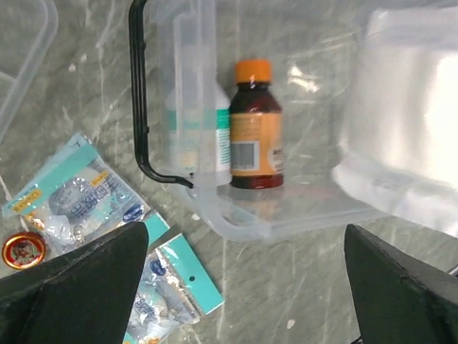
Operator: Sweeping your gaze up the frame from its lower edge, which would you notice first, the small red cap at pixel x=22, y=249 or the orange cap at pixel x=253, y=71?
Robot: The small red cap
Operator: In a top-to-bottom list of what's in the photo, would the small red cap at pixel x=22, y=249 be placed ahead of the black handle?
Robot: No
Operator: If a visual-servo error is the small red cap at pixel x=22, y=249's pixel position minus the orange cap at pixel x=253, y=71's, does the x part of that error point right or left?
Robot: Left
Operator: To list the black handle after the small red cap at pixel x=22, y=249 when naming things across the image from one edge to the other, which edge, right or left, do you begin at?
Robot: Left
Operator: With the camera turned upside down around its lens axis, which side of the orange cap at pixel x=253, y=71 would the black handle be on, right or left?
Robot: Right
